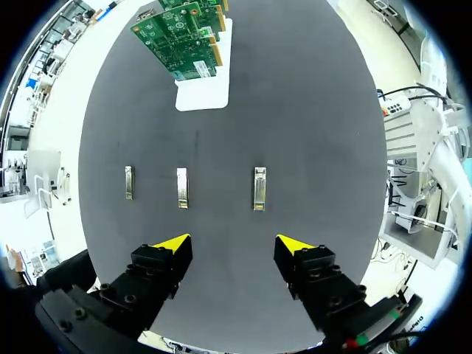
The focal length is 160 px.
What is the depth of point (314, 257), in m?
0.068
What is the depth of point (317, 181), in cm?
19.9
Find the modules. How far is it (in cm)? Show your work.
Location: (182, 186)
Edge pixels: (182, 168), (183, 208)
Apparent span = √((183 - 182)² + (208 - 168)²) = 40 px
Physical span ≈ 5.7 cm
Depth = focal length · physical span / apparent span = 160 · 5.7 / 40 = 22.8 cm
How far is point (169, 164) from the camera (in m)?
0.216
